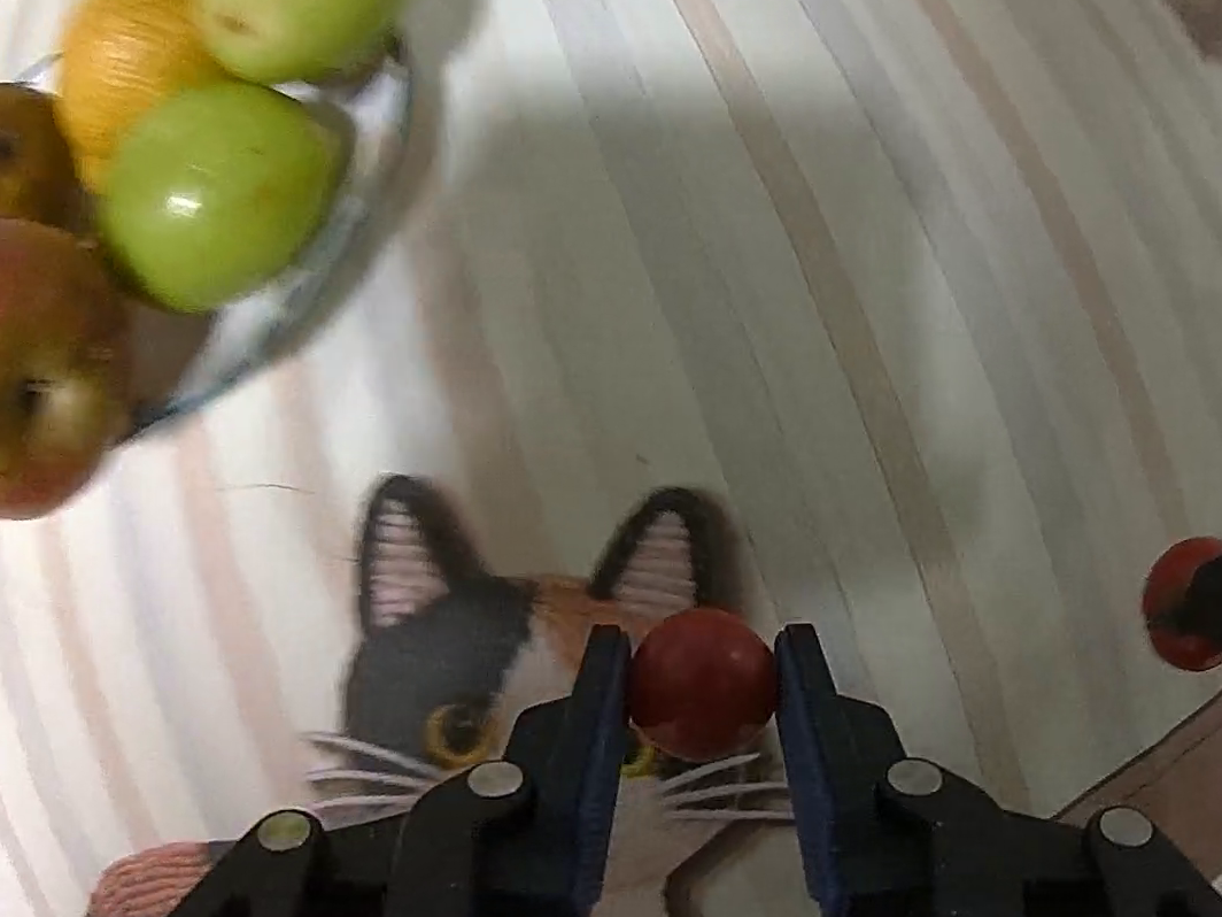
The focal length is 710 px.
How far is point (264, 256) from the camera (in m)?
0.135
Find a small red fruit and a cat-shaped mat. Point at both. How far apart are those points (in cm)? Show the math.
Small red fruit: at (701, 683), depth ≈ 9.8 cm
Cat-shaped mat: at (461, 657), depth ≈ 16.6 cm
Offset in the image plane ≈ 6.2 cm
Depth offset = 16.6 - 9.8 = 6.8 cm
Distance = √(offset in the image plane² + depth offset²) = √(6.2² + 6.8²) = 9.2 cm
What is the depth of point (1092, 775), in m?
0.180
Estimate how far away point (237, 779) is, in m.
0.152
